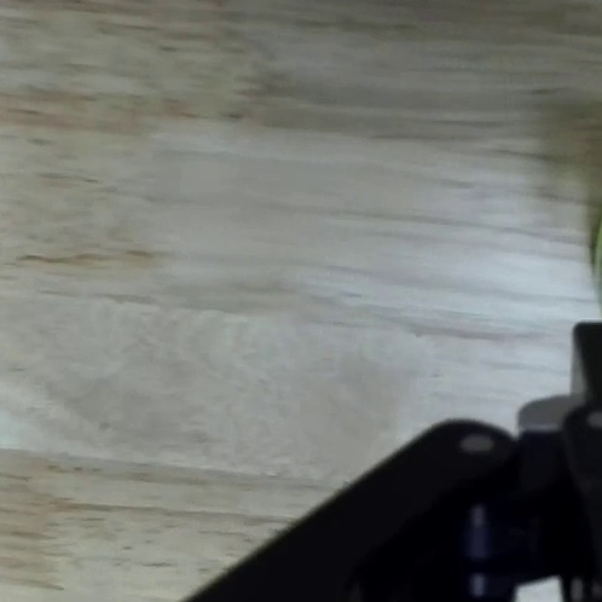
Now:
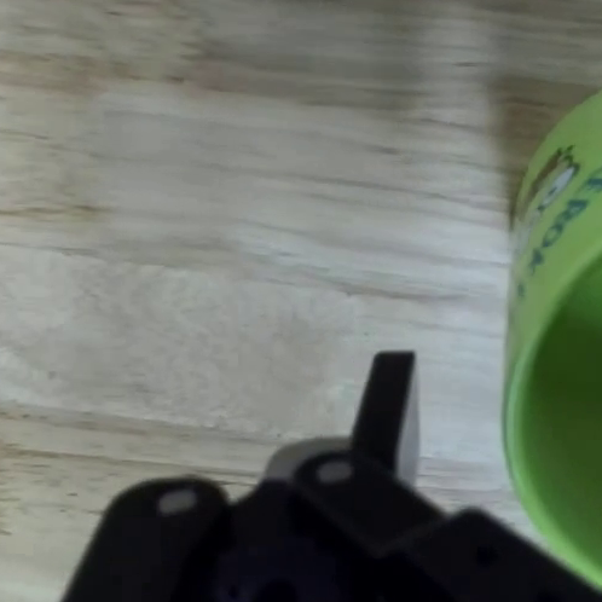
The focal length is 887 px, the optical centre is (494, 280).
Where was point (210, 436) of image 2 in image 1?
[272, 485]
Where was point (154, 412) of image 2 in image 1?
[212, 462]
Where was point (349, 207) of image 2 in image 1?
[419, 244]
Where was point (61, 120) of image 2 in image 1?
[111, 162]
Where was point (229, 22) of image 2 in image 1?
[290, 54]
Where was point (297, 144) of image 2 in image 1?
[364, 180]
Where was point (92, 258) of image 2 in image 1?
[146, 305]
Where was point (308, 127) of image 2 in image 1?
[375, 162]
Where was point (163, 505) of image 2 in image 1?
on the gripper
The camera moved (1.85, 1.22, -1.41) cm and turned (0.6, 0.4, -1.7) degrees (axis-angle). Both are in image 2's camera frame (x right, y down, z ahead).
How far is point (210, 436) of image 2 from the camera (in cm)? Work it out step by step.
In image 1: (272, 485)
Lens distortion: small
Without the rotation = (272, 485) rotated by (-0.6, -0.4, 1.7) degrees = (259, 488)
Disparity in y = 488 - 436 = 52 px
Pixels from centre = 488 - 280 = 208 px
Depth = (focal length * move down - pixels from centre * move ahead) / disparity = (887 * 1.22 - 208 * (-1.41)) / 52 = (1082.14 - (-293.28)) / 52 = 1375.42 / 52 = 26.5 cm
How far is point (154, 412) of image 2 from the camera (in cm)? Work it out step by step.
In image 1: (212, 462)
Lens distortion: small
Without the rotation = (212, 462) rotated by (-0.6, -0.4, 1.7) degrees = (199, 464)
Disparity in y = 464 - 412 = 52 px
Pixels from centre = 464 - 280 = 184 px
Depth = (focal length * move down - pixels from centre * move ahead) / disparity = (887 * 1.22 - 184 * (-1.41)) / 52 = (1082.14 - (-259.44)) / 52 = 1341.58 / 52 = 25.8 cm
